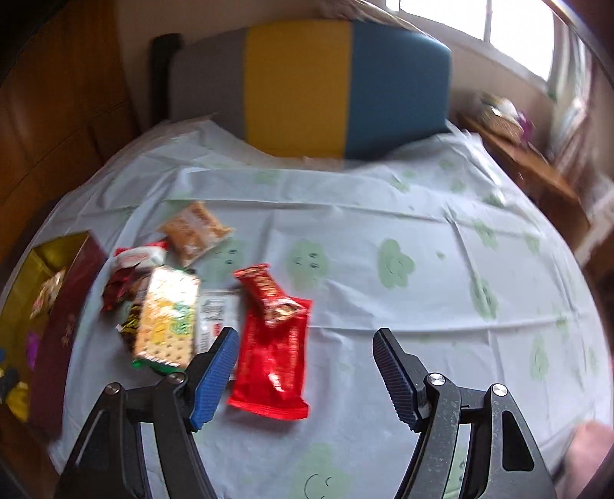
Calculate the distance from pixel (484, 295) to the red packet at (273, 360). Give it in cm.

24.9cm

What is the distance between the camera and the red packet at (273, 360) (cm)?

17.7cm

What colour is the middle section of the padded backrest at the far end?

It is yellow.

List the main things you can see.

Colourful packets, an open box, a patterned sheet, a padded backrest, a window and gripper fingers.

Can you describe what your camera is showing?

Your two black gripper fingers are over a pale sheet with green cartoon shapes, where several colourful packets lie next to an open box, with a padded striped backrest behind.

Work out how far pixel (252, 335) is from the camera's viewpoint. Give it in cm.

19.0cm

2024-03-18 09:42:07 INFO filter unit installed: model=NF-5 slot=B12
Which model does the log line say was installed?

The model installed was NF-5.

